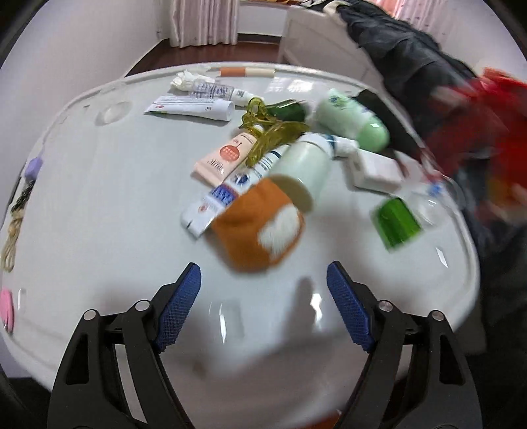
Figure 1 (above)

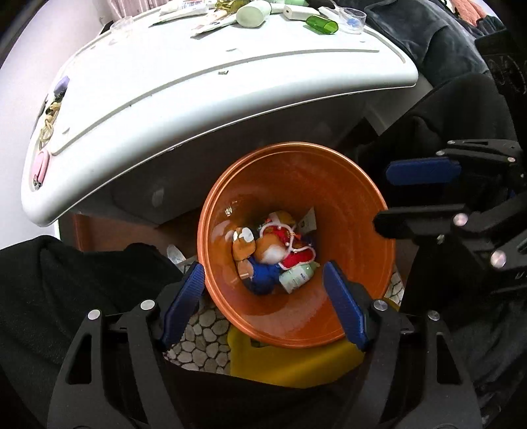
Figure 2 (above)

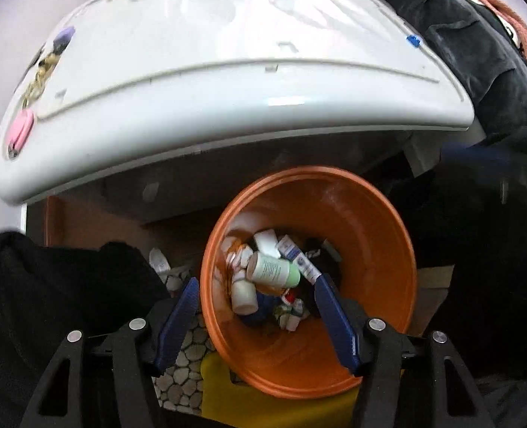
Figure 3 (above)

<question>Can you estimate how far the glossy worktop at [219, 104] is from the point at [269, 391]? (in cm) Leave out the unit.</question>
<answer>24.3</answer>
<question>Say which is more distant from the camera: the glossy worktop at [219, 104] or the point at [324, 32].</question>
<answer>point at [324, 32]</answer>
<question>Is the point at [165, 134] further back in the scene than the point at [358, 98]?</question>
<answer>no</answer>
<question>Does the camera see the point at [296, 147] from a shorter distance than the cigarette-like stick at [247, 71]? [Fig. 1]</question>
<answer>yes</answer>
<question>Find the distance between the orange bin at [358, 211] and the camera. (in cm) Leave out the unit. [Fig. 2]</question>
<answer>27.0</answer>
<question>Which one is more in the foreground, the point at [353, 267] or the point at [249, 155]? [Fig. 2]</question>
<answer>point at [249, 155]</answer>
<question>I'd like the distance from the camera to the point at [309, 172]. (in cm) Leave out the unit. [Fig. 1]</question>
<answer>14.0</answer>
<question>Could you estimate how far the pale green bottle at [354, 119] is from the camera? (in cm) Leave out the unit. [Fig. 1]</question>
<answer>18.5</answer>
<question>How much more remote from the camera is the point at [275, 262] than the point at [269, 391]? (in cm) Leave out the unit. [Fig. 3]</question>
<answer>19.3</answer>
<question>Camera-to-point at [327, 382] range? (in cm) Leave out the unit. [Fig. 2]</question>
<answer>16.7</answer>
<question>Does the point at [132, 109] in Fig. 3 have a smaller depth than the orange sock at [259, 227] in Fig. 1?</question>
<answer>no</answer>
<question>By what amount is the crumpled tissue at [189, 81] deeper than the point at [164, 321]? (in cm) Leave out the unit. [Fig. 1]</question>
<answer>14.3</answer>
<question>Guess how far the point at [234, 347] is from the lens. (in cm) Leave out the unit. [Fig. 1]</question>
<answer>10.6</answer>
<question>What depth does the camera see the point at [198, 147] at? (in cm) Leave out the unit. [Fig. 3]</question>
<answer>14.9</answer>
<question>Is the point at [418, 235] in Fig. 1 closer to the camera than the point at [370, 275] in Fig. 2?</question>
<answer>yes</answer>
